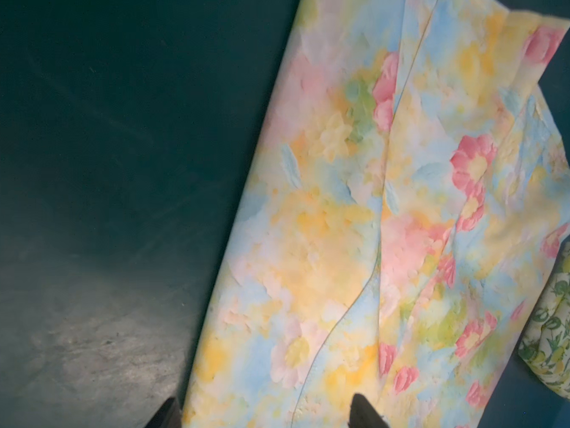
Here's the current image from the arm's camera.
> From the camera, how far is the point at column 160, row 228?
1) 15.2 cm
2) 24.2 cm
1)
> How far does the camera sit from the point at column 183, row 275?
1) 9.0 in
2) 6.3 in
2)
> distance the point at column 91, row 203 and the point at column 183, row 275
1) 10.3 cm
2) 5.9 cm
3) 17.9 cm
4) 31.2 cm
2)
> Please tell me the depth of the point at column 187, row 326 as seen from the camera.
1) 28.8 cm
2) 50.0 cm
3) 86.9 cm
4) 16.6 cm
4)
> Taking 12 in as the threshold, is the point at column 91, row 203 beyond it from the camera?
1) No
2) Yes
1)
